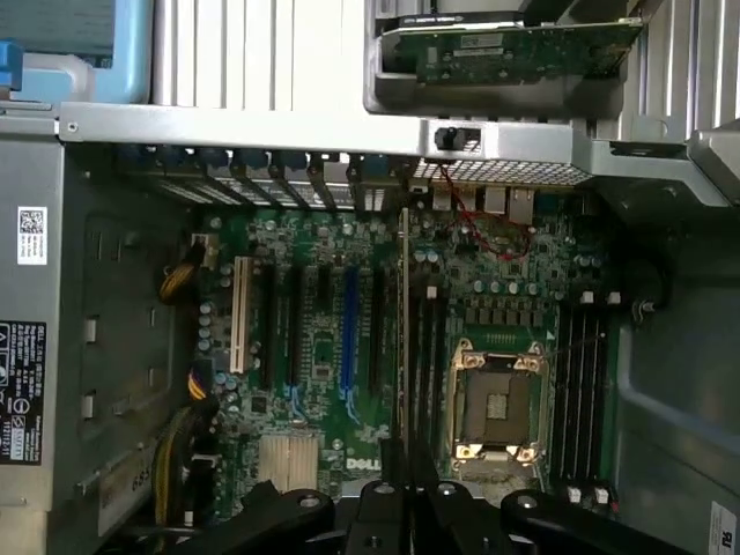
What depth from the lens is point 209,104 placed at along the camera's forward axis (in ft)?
1.182

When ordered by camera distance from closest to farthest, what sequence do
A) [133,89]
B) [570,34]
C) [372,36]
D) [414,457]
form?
[414,457]
[570,34]
[133,89]
[372,36]

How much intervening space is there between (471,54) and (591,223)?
0.509 feet

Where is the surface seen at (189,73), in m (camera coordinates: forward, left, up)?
(0.360, 0.143, 0.167)

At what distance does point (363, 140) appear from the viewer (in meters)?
0.195

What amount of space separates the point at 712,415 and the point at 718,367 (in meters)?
0.028

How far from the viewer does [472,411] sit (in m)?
0.349

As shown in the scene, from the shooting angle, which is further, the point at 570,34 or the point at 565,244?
the point at 565,244

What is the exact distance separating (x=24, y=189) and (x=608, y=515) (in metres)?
0.429

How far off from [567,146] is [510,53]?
0.138 meters

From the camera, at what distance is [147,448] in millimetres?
292

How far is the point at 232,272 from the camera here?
1.127ft

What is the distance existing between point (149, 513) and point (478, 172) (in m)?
0.299

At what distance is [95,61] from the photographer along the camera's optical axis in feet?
1.077

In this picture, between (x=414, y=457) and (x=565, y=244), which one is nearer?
(x=414, y=457)

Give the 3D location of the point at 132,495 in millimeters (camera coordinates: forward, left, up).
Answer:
(278, 146, -132)

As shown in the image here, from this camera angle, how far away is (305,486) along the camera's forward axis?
13.62 inches

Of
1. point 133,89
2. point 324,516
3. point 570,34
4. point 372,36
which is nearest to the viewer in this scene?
point 324,516

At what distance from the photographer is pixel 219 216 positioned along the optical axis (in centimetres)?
34.7

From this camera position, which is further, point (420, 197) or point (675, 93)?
point (675, 93)

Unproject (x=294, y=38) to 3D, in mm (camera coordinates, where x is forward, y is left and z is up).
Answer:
(361, 60, 195)

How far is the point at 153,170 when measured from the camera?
9.30 inches

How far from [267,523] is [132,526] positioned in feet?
0.767
